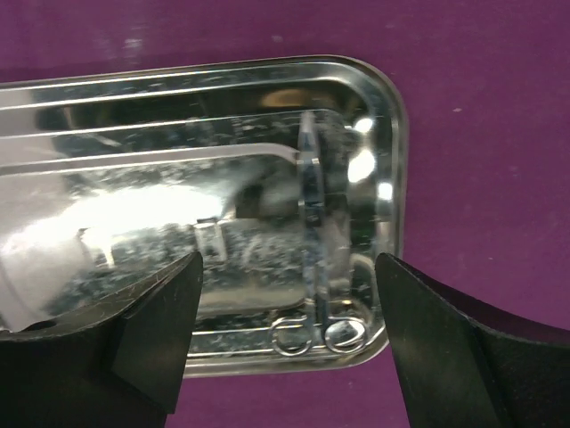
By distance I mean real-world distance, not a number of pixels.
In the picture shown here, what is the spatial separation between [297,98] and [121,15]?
77 millimetres

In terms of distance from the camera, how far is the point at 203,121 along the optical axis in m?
0.153

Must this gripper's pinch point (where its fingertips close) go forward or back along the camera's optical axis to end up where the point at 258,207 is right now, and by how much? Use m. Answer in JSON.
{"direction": "forward", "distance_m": 0.021}

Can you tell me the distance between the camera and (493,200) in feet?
0.553

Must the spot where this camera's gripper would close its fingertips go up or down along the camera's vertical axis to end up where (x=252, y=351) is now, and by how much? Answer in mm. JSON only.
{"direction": "down", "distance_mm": 60}

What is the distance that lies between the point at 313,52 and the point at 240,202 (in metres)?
0.074

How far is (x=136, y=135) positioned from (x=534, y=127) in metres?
0.178

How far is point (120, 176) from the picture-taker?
0.535 feet

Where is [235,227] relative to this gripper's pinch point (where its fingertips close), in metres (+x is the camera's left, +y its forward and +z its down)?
(0.027, 0.025, -0.014)

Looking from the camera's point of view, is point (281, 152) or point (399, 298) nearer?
point (399, 298)

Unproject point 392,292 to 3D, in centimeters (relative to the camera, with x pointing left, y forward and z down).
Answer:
(-3.6, 12.4, 2.6)

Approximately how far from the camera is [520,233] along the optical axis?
0.176m

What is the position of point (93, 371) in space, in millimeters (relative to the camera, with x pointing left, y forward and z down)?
(38, 67, 29)

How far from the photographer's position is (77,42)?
141 millimetres

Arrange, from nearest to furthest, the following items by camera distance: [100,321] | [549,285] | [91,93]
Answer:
[100,321] → [91,93] → [549,285]

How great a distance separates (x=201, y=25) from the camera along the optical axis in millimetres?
138

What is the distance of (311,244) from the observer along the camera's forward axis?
17.8 cm

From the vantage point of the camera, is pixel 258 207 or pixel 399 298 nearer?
pixel 399 298

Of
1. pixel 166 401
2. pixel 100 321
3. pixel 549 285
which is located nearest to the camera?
pixel 100 321

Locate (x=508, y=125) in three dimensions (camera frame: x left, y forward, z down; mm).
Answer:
(-96, 154, -42)

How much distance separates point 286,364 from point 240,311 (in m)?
0.045

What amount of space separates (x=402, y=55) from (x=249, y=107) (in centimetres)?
6.7

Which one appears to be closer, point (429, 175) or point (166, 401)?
point (166, 401)

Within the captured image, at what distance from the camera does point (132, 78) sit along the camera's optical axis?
0.471 feet

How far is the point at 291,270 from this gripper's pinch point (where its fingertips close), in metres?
0.036

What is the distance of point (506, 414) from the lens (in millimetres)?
64

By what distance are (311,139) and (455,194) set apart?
7.5cm
